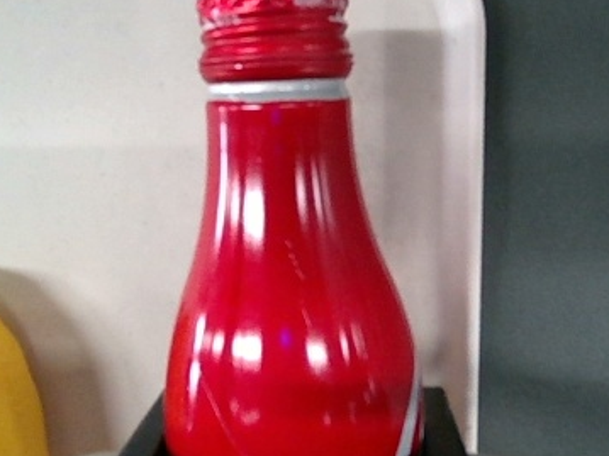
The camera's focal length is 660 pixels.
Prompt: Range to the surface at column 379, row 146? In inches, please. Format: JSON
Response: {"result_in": 6.6}

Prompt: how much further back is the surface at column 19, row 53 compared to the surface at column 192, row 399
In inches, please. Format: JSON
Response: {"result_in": 2.4}

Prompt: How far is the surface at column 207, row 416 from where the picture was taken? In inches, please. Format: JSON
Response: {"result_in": 4.5}

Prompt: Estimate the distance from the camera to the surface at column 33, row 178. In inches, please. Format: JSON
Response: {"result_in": 7.2}

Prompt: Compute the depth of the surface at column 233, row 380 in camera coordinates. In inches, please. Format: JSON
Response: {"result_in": 4.4}

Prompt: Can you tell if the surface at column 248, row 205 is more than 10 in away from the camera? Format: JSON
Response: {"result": false}

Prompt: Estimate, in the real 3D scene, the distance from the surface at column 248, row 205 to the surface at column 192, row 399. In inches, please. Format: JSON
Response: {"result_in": 1.4}

